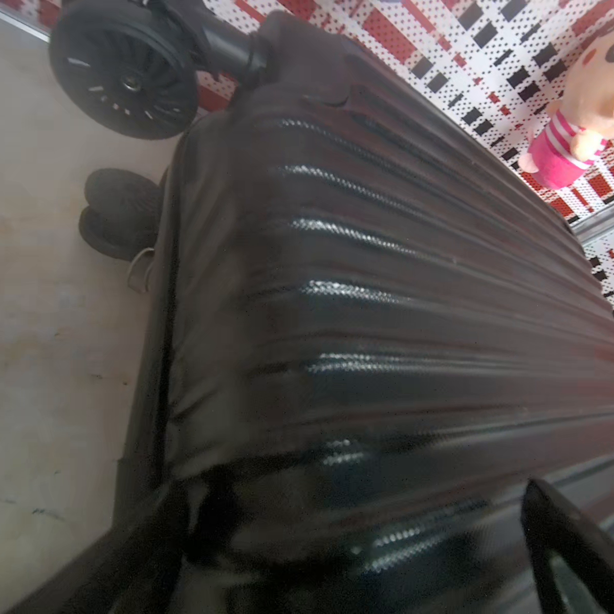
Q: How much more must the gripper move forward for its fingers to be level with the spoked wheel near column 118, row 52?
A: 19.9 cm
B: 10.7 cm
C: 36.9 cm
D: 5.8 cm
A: B: 10.7 cm
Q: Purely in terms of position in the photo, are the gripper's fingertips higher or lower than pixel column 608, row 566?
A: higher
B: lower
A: A: higher
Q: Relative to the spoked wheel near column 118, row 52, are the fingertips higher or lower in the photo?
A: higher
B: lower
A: B: lower
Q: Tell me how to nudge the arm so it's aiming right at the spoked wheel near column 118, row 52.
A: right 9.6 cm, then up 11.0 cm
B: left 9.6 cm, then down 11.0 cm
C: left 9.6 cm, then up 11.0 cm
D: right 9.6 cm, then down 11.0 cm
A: C: left 9.6 cm, then up 11.0 cm
